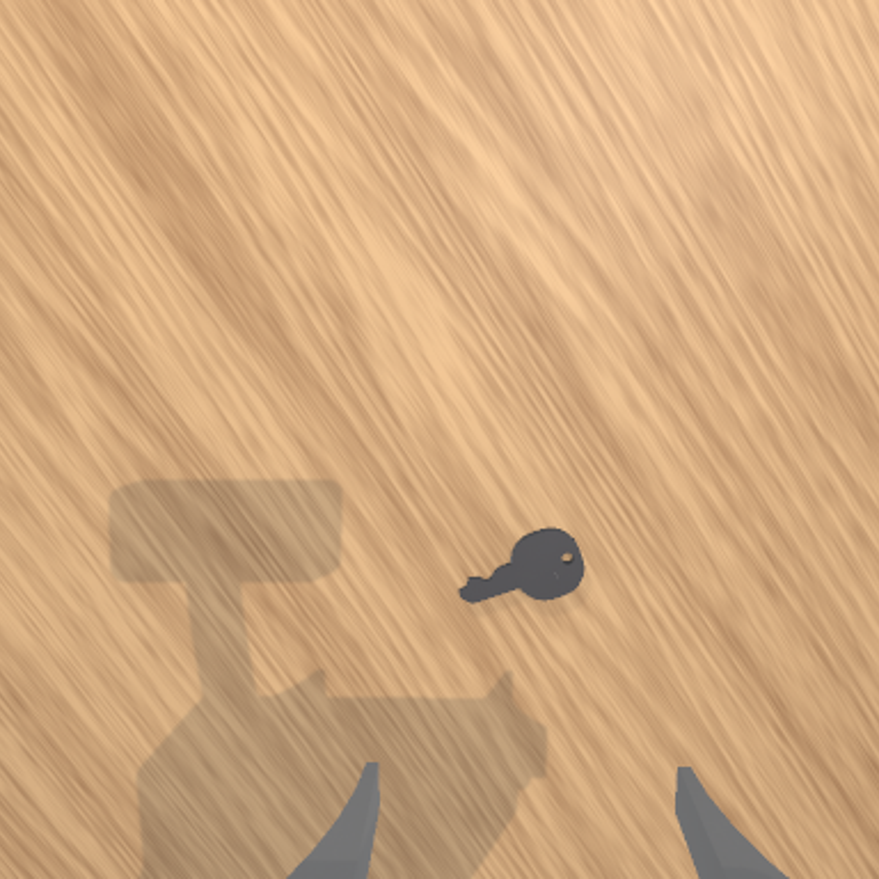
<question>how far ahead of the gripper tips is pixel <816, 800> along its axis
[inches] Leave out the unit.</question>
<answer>4.6</answer>
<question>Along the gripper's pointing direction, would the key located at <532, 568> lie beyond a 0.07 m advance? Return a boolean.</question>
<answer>true</answer>
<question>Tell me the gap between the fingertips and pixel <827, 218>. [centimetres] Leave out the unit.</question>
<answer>19.1</answer>
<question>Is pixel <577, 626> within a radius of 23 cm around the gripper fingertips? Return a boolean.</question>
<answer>true</answer>
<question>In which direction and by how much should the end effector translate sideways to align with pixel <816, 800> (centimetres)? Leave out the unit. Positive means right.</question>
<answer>11.0</answer>
